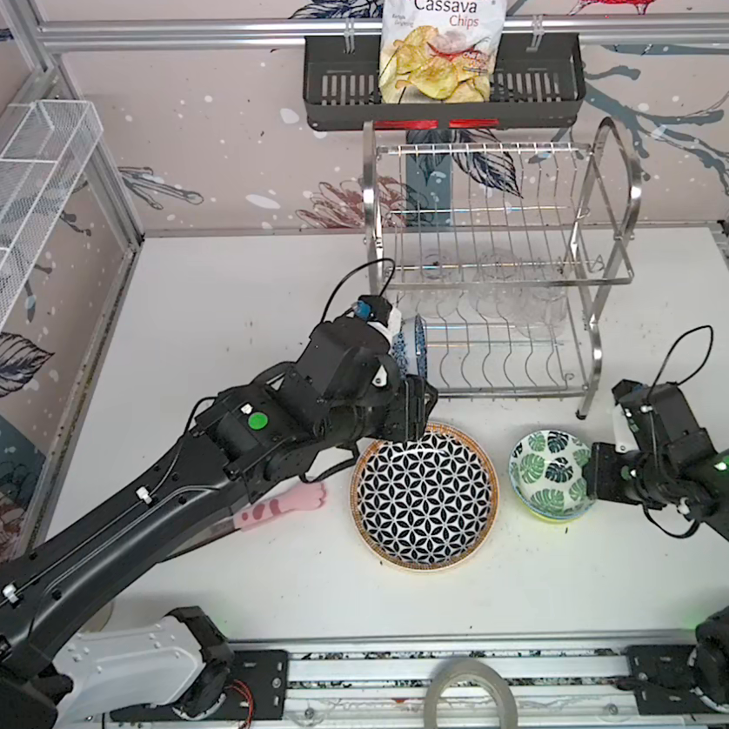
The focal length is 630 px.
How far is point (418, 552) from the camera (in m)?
0.825
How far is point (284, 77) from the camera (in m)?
1.029
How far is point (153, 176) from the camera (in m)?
1.185
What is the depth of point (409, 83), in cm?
89.3
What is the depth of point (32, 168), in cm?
89.5
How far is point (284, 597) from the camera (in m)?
0.813
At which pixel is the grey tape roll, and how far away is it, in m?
(441, 674), 0.720 m
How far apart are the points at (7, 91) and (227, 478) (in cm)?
77.1
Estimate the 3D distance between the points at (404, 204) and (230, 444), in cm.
80.3
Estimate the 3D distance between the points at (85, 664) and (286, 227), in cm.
86.9
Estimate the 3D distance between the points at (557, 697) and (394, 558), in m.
0.242
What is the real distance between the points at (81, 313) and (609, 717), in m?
1.039
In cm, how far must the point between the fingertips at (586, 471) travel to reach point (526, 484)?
8.3
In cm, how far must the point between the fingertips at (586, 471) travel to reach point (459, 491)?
17.4
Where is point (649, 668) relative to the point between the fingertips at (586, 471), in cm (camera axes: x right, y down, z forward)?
4.3, 20.1, -10.7
